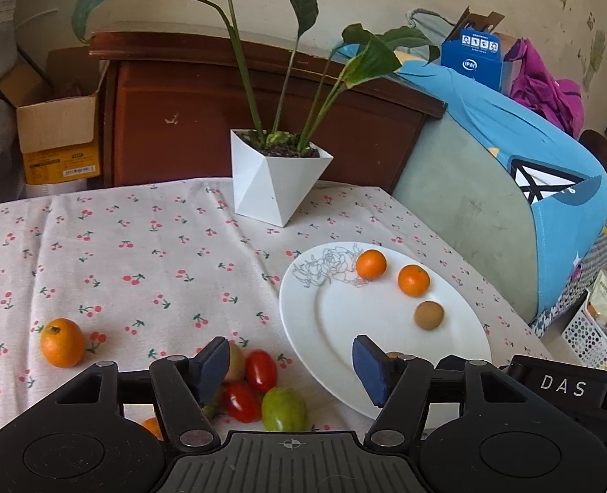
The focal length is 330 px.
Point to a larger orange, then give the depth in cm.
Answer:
(62,342), 14.8 cm

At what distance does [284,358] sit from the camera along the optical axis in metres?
0.222

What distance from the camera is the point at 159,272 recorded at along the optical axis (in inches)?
9.85

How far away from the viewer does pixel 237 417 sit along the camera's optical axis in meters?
0.170

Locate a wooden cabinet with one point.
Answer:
(244, 116)

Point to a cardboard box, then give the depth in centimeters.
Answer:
(59, 138), 34.7 centimeters

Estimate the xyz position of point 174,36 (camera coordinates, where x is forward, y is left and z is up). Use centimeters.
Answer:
(24.3, 11.9, 19.9)

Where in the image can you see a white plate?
(384, 312)

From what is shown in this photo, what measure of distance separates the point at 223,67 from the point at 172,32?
0.069 metres

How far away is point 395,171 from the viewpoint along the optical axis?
53.0cm

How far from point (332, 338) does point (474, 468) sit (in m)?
0.201

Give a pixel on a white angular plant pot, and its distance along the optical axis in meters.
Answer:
(277, 179), 0.313 meters

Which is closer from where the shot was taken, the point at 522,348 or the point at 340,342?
the point at 340,342

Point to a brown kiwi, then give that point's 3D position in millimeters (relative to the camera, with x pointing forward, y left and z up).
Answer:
(429, 315), at (274, -113, -60)

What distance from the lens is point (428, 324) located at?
27.4 centimetres

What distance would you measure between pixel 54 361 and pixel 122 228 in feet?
0.520

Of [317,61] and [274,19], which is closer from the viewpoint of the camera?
[317,61]

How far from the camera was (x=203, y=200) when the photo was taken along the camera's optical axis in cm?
35.8

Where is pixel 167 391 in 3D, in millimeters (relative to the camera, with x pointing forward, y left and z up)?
(75, 36, -38)

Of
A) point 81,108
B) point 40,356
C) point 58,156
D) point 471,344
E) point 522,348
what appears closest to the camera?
point 40,356

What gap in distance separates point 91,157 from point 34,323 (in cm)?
33.8

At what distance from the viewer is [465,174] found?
446mm

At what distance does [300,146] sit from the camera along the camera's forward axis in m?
0.333
